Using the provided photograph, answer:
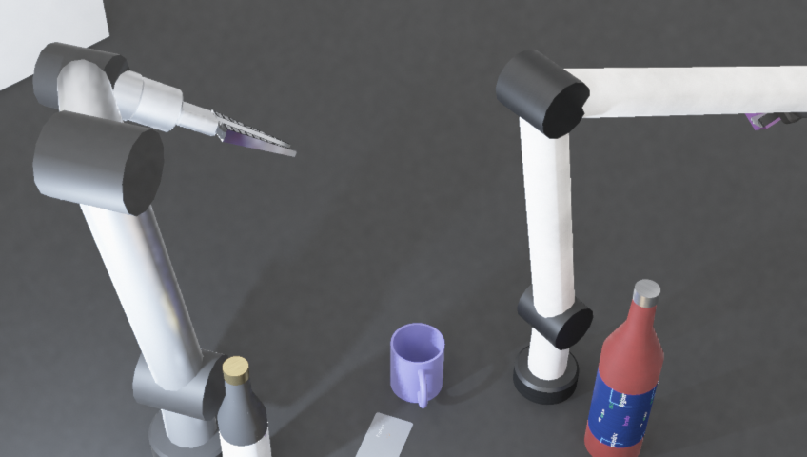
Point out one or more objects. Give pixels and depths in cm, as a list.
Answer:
- bottle (626,380): 142.3 cm

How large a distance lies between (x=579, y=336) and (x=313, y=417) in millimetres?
378

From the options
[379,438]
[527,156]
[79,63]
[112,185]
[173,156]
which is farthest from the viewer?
[173,156]

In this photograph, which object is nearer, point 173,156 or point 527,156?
point 527,156

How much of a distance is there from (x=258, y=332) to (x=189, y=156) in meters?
0.428

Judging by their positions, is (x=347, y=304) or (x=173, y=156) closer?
(x=347, y=304)

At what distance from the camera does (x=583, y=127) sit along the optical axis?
2067 millimetres

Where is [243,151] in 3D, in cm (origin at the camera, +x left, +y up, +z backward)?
(27.7, 13.2, -200.5)

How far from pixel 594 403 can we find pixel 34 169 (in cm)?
77.0

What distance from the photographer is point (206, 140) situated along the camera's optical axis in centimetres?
202.6

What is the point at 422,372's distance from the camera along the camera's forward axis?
1560mm

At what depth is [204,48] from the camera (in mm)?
2229

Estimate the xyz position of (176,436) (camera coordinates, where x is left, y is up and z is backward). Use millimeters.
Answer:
(293, -269, -1501)

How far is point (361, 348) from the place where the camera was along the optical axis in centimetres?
168.5

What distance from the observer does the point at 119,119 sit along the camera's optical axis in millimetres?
1224

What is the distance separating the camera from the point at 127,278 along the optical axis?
48.51 inches

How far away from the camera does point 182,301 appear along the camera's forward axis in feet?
4.365

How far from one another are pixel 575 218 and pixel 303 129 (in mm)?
508
